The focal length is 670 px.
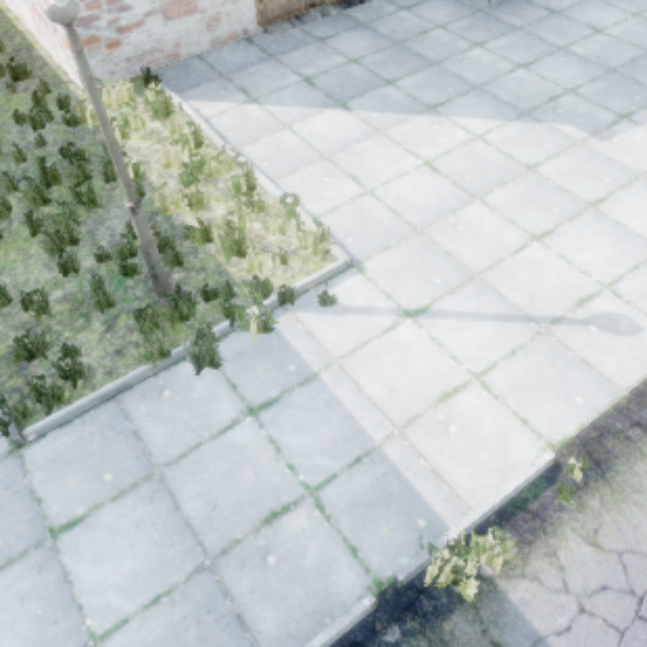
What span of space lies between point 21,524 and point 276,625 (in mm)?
2402

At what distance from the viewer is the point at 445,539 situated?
5655mm

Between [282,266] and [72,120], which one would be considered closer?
[282,266]

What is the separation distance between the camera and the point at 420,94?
33.6 feet

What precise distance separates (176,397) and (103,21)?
6.79 m

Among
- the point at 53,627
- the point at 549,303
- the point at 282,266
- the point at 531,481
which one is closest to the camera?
the point at 53,627

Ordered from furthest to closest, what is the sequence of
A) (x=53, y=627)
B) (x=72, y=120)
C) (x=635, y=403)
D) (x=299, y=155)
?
(x=72, y=120)
(x=299, y=155)
(x=635, y=403)
(x=53, y=627)

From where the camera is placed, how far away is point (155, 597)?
563 cm

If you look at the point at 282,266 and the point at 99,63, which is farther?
the point at 99,63

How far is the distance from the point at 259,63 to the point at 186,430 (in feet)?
23.6

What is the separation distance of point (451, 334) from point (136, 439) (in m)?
3.34

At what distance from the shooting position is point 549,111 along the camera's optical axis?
9749 millimetres

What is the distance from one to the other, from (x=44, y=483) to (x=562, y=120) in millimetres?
8220

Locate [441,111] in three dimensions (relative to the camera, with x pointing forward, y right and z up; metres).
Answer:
(9.89, 1.81, 3.28)

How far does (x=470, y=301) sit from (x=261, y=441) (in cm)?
276

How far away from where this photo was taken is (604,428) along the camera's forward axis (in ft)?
20.9

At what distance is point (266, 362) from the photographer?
7.05 meters

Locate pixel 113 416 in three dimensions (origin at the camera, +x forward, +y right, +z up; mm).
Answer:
(6722, -2056, -861)

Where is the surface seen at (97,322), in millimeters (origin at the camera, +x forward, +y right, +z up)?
(7513, -2527, 58)

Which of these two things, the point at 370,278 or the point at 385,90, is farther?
the point at 385,90

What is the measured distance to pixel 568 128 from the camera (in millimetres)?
9450

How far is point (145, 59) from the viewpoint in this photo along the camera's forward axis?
432 inches

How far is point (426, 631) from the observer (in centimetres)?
538
